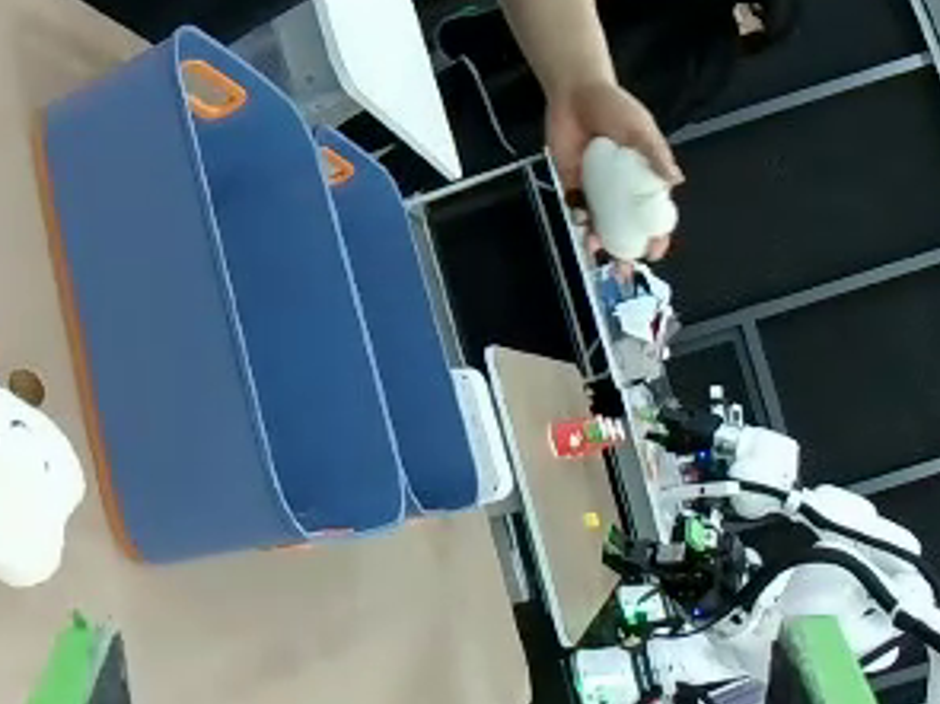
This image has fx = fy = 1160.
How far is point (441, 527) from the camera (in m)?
1.07
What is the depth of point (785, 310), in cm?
495.7
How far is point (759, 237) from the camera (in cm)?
492.3
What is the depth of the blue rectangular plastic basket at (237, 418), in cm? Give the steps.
True size: about 25.3 cm
Edge pixels: (146, 55), (269, 547)
Size in the image = sqrt((269 - 146)^2 + (547 - 55)^2) = 507 px
Depth = focal length * true size / size in the image = 1160 * 25.3 / 507 = 57.9 cm
